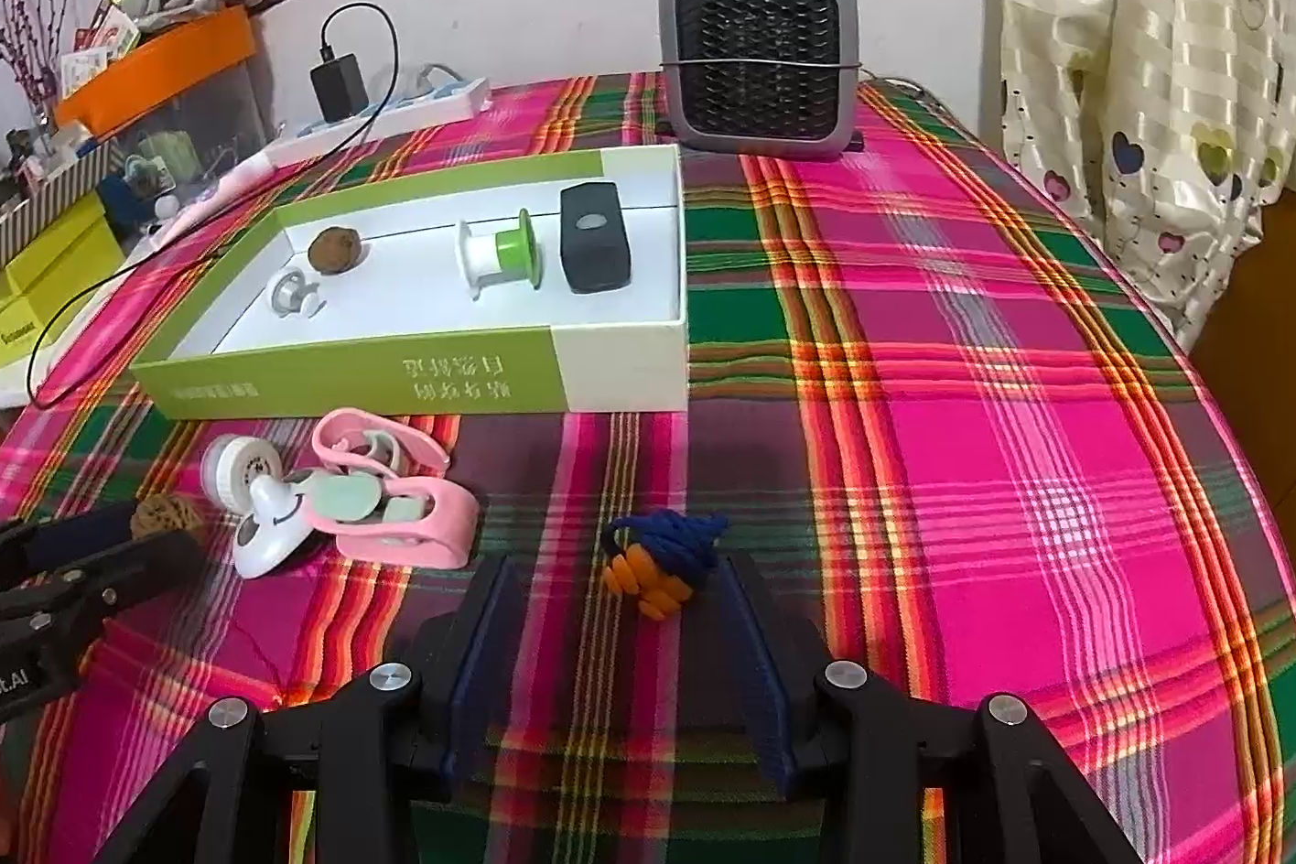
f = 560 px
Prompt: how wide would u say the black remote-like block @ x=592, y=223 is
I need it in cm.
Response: 2.6 cm

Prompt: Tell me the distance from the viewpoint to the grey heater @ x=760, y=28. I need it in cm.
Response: 24.7 cm

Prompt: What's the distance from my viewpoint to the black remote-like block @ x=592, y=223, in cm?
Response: 22.1 cm

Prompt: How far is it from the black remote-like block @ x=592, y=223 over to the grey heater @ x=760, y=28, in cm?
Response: 16.5 cm

